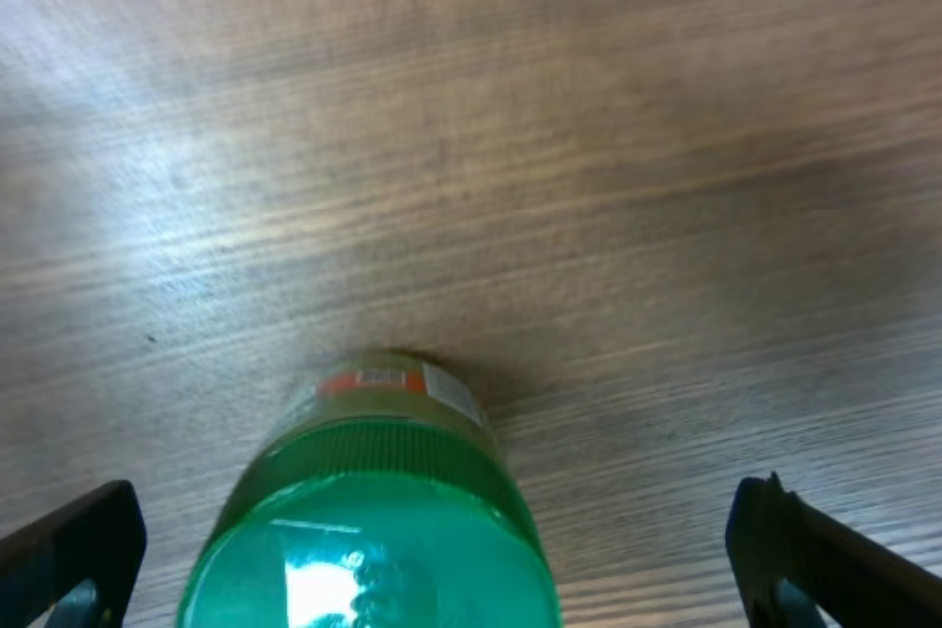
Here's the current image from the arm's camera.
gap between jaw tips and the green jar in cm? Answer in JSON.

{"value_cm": 1.0}

